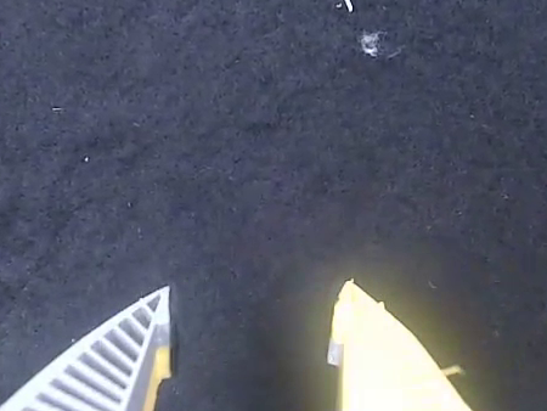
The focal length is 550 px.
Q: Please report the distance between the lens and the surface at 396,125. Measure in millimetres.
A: roughly 187 millimetres
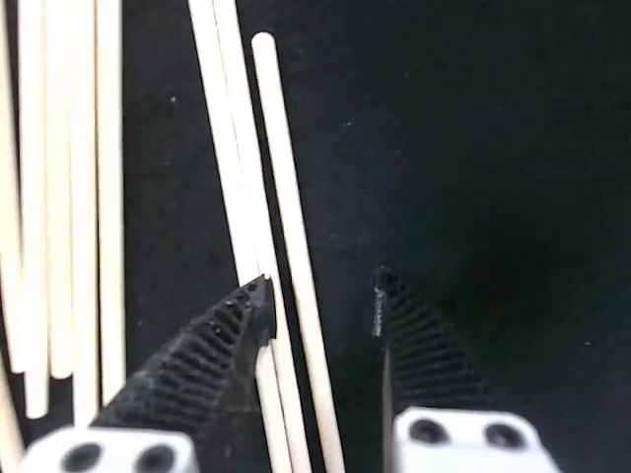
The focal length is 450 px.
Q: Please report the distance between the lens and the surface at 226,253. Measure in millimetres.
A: roughly 125 millimetres
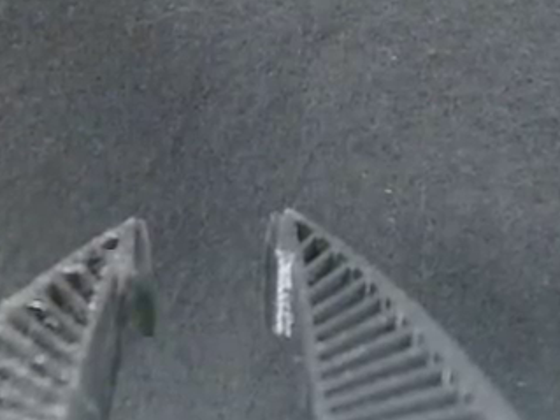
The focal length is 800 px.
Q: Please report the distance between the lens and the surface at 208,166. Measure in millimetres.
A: roughly 198 millimetres
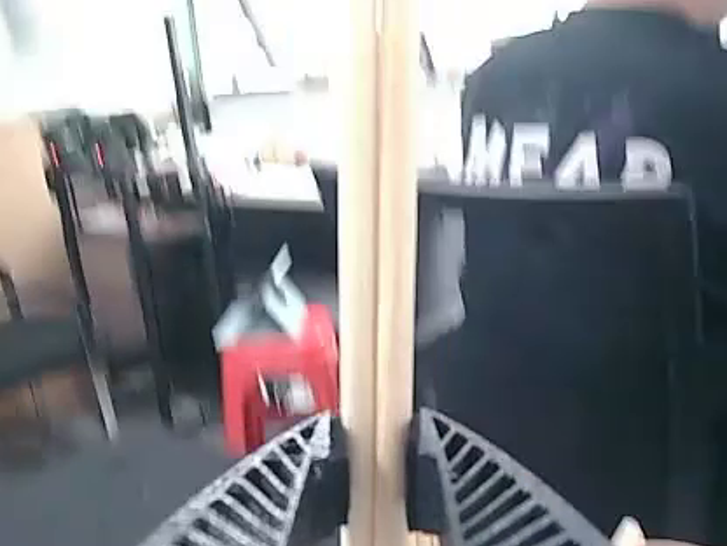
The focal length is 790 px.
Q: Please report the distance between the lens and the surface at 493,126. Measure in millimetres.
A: roughly 804 millimetres
